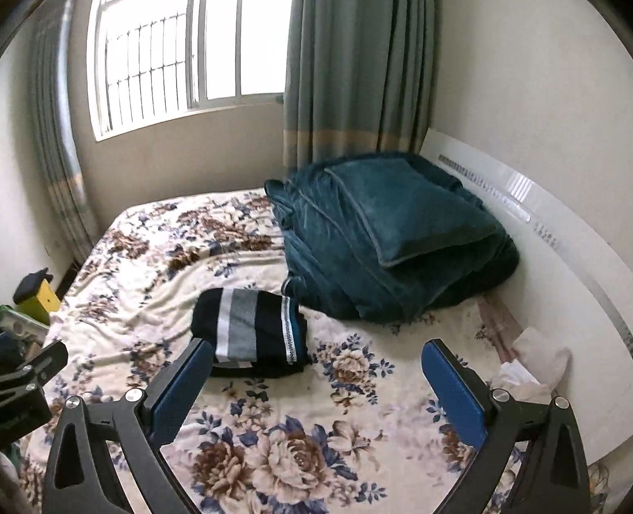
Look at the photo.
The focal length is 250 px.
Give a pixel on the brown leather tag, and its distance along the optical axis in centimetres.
No brown leather tag in this image
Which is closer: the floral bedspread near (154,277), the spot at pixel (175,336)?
The spot at pixel (175,336)
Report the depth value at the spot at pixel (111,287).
72.7cm
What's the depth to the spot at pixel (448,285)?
68.7cm
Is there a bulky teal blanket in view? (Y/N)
Y
